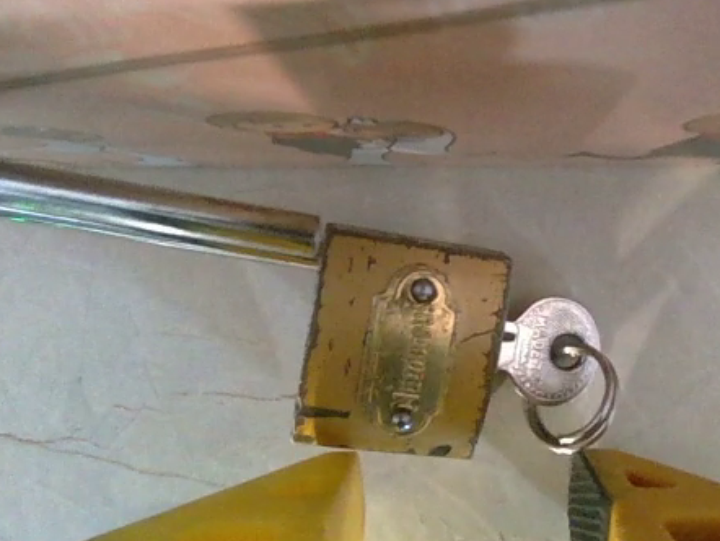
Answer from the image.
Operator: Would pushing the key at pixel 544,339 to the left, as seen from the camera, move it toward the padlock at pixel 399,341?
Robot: yes
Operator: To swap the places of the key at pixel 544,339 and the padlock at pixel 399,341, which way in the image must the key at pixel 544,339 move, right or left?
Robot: left
